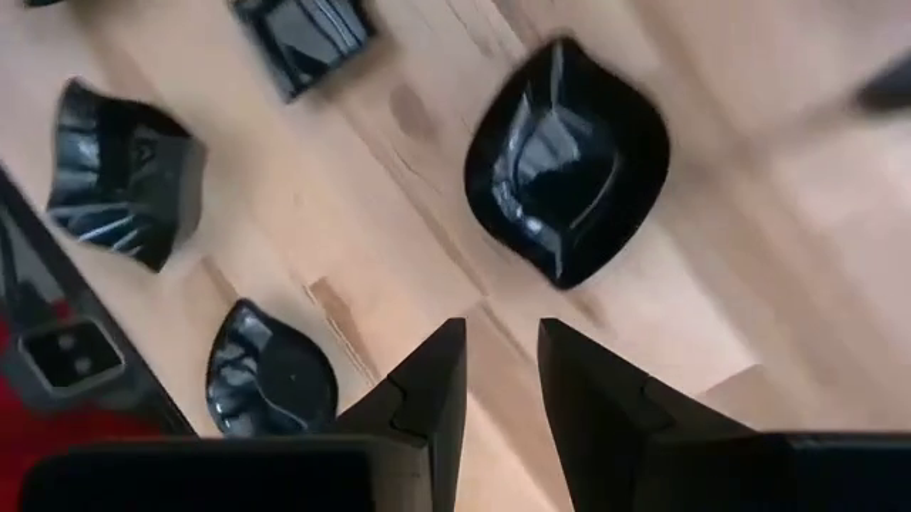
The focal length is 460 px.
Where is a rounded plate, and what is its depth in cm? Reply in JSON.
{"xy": [271, 373], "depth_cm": 25.7}
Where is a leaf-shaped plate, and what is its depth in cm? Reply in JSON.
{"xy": [571, 157], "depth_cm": 20.4}
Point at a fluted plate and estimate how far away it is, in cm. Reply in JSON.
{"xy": [123, 169], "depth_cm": 25.6}
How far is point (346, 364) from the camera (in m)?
0.274
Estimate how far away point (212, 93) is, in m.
0.267
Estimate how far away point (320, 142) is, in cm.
25.6
